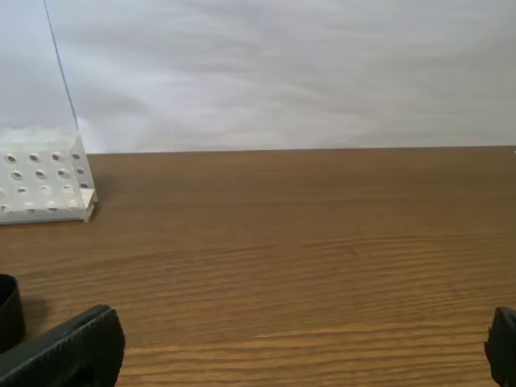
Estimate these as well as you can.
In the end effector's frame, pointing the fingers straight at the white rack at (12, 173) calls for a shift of 0.309 meters left and 0.076 meters down.
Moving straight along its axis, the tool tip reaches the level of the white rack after 0.286 meters.
